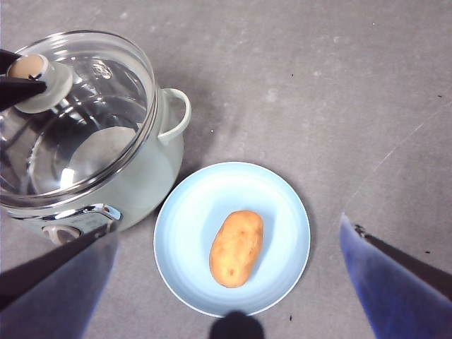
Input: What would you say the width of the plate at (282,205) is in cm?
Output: 20.0
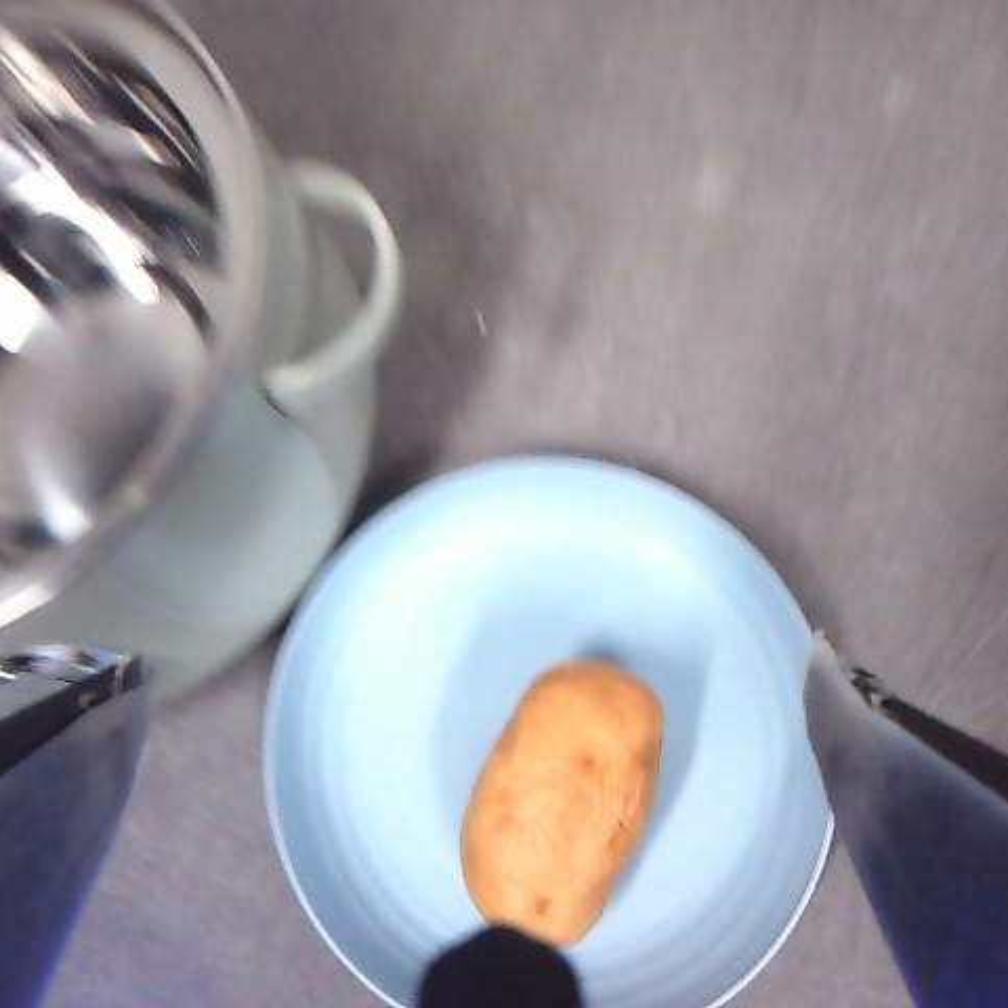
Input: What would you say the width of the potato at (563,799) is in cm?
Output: 5.4
